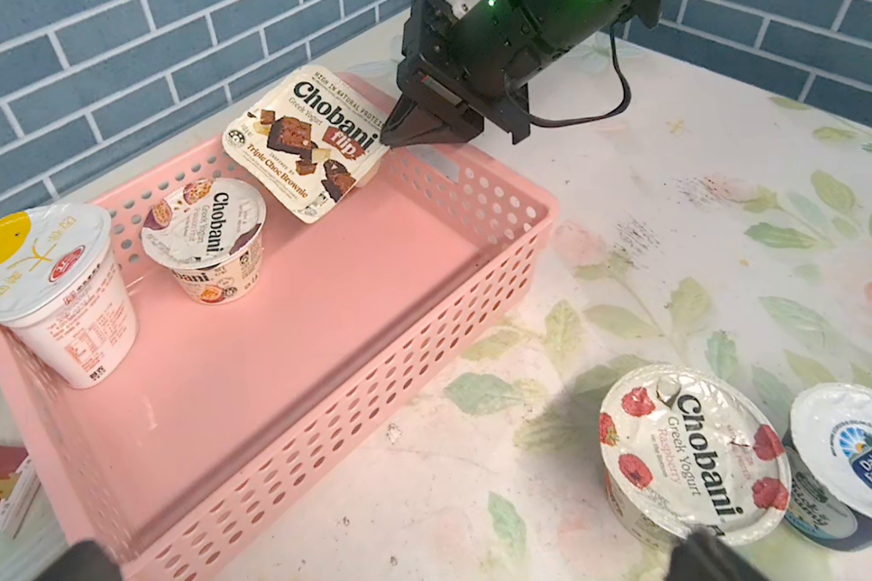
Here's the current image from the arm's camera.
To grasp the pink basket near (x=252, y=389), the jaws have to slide left.
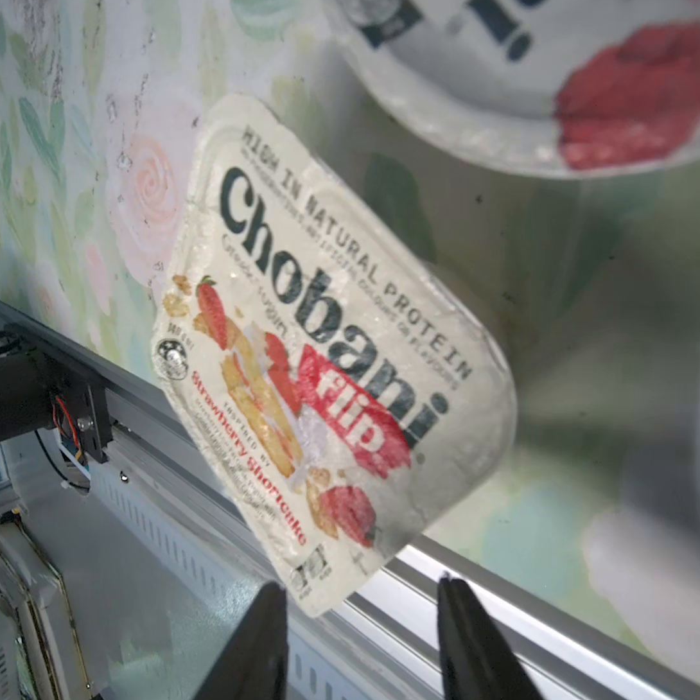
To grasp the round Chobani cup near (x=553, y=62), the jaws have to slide right.
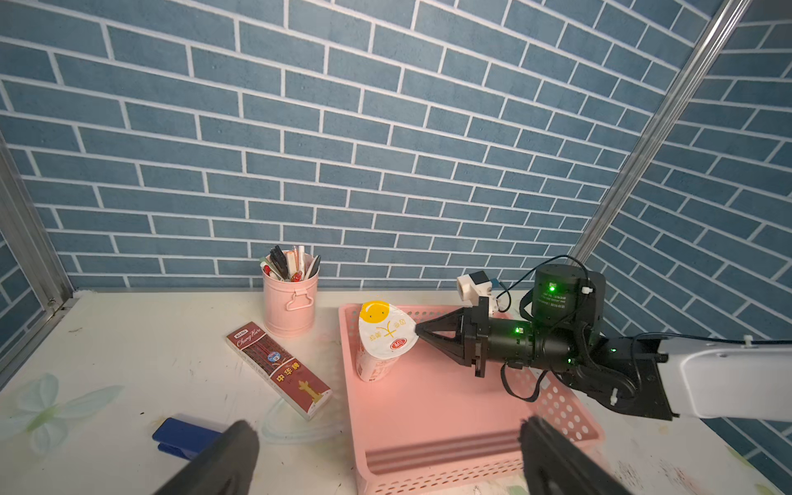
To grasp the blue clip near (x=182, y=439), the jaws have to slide left.
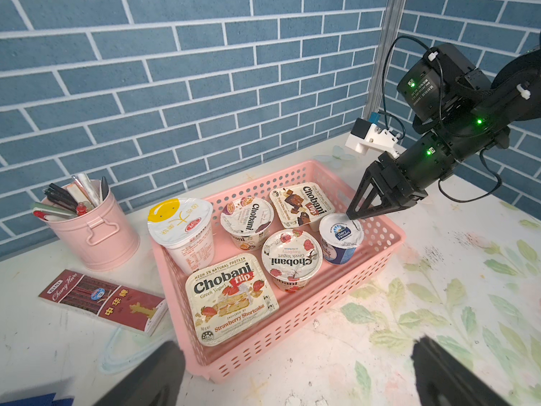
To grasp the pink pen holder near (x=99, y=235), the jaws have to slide left.
